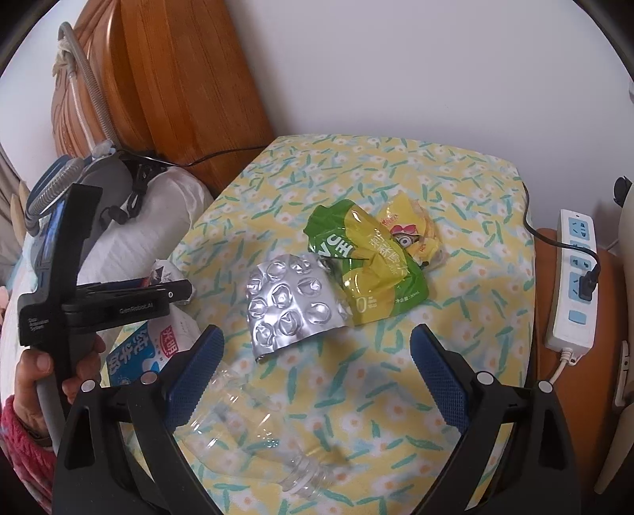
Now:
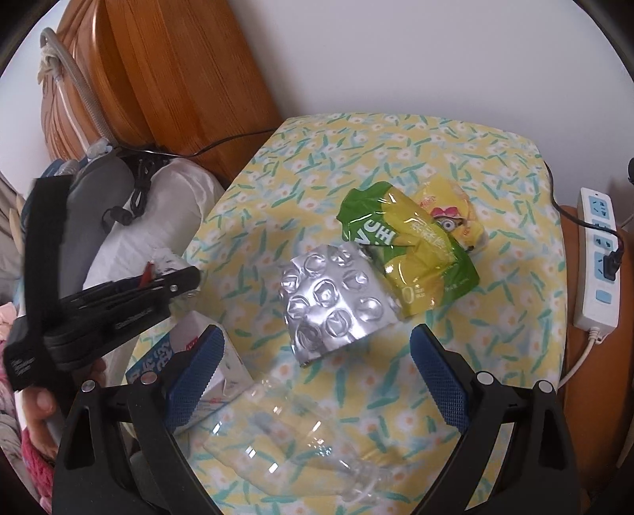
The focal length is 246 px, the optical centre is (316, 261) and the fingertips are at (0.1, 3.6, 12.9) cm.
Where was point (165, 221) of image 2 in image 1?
[157, 224]
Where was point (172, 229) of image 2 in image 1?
[163, 233]
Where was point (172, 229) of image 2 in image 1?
[163, 232]
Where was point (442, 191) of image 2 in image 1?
[404, 210]
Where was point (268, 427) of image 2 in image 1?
[225, 415]
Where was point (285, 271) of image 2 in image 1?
[251, 275]
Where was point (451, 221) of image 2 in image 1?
[408, 237]
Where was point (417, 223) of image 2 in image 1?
[375, 239]
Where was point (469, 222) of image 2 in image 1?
[426, 239]
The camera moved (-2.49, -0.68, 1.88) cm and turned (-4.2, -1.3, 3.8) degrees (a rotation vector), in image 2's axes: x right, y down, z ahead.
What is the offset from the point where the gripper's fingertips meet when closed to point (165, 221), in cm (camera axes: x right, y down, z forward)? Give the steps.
In image 1: (157, 224)
Lens distortion: too large to triangulate
Depth by eye: about 26.7 cm
Right of the camera: about -19.2 cm
Down from the camera: about -5.1 cm
Offset = (right, down, depth) - fingertips = (-19.2, -5.1, 26.7) - (0.1, 3.6, 12.9) = (-19.3, -8.7, 13.8) cm
Between the fingers? no
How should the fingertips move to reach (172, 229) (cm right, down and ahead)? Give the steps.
In image 1: (163, 233)
Lens distortion: too large to triangulate
Depth by eye: about 27.2 cm
Right of the camera: about -18.2 cm
Down from the camera: about -4.0 cm
Offset = (right, down, depth) - fingertips = (-18.2, -4.0, 27.2) - (0.1, 3.6, 12.9) = (-18.3, -7.6, 14.3) cm
Between the fingers? no
